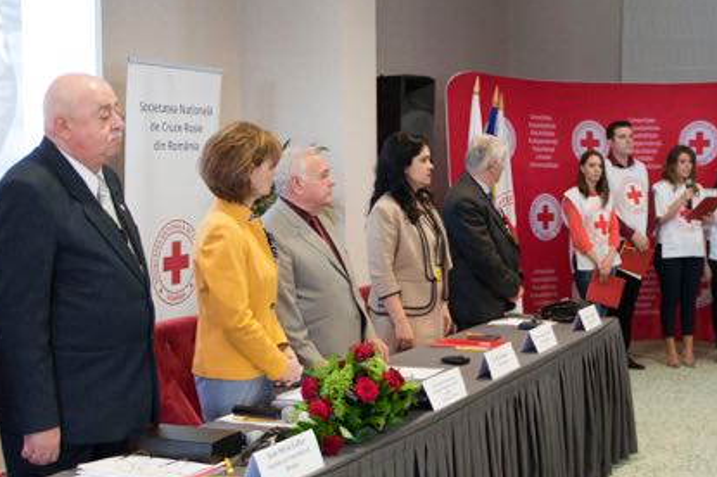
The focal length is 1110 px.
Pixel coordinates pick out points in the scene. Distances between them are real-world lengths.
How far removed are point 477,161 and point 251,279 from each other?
179cm

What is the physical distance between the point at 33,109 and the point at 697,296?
202 inches

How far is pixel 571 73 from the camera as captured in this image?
9785 mm

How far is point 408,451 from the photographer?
2.84m

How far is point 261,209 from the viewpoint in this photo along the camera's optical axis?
5.15m

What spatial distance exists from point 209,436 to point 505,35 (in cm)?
798

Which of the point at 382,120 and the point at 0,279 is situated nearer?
the point at 0,279

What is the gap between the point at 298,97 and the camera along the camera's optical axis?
5948 millimetres

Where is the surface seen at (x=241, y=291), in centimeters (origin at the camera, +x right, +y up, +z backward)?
(-31, -14, -304)

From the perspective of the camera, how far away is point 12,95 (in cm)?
432

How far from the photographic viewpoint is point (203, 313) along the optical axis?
10.5ft

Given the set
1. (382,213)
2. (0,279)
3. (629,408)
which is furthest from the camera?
(629,408)

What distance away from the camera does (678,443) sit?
17.6 feet

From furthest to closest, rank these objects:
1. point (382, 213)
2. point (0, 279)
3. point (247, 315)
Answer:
point (382, 213)
point (247, 315)
point (0, 279)

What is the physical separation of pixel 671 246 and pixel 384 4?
266 cm

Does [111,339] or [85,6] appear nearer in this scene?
[111,339]

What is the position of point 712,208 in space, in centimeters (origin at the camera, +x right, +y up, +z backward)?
(249, 21, -761)

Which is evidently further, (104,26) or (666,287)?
(666,287)

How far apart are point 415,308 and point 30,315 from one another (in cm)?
199

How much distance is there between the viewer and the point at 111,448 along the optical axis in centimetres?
279

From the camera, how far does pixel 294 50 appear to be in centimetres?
595

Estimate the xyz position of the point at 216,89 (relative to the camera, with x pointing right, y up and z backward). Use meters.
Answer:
(-0.67, 0.72, -5.41)

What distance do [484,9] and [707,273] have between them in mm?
3007
